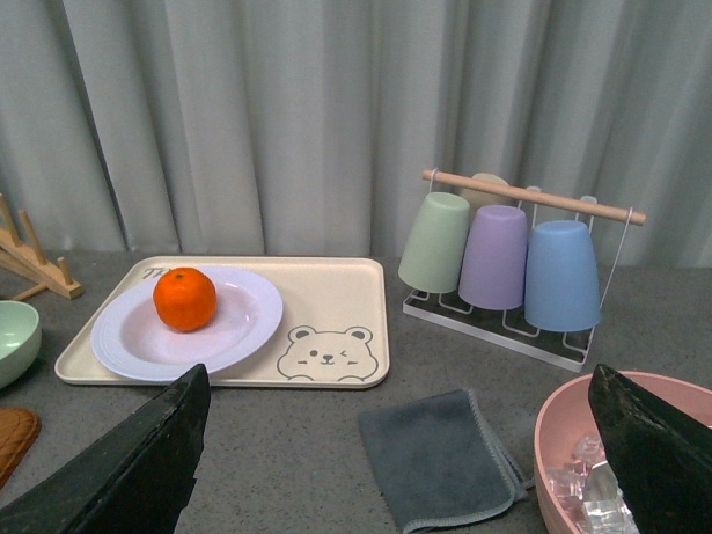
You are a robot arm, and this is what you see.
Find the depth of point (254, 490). Estimated at 393 mm.
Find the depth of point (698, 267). Estimated at 753 mm.
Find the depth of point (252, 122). Estimated at 665 mm.
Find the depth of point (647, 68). Estimated at 645 mm.
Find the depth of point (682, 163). Estimated at 683 mm.
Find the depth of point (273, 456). Estimated at 424 mm.
